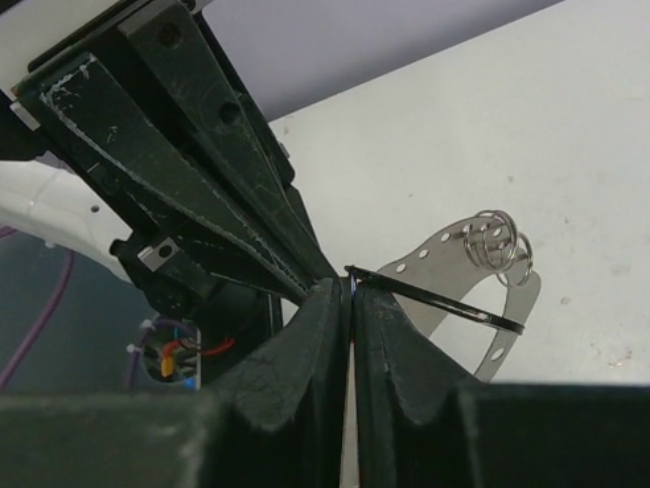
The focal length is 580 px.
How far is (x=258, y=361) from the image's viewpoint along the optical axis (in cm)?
9.3

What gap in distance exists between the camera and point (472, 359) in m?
0.448

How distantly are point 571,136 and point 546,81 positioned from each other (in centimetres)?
8.8

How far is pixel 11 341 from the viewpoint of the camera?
675mm

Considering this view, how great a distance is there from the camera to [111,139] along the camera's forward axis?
0.192m

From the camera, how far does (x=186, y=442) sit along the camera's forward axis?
0.115 ft

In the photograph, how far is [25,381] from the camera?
63.2 cm

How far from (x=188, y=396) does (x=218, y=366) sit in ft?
1.679

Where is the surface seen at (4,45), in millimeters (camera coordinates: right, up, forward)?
(-105, 65, 191)

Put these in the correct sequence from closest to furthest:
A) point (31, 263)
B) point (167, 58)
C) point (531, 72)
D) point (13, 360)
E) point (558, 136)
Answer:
1. point (167, 58)
2. point (558, 136)
3. point (531, 72)
4. point (13, 360)
5. point (31, 263)

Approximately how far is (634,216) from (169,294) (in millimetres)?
381

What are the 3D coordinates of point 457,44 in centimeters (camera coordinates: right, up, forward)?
(16.6, 24.9, 69.7)

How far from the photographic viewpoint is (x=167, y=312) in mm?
481

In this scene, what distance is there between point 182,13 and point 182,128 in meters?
0.038

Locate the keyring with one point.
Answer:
[452, 257]

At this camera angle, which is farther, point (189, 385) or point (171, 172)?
point (189, 385)

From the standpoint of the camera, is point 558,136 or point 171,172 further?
point 558,136

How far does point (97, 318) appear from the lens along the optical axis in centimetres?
64.1
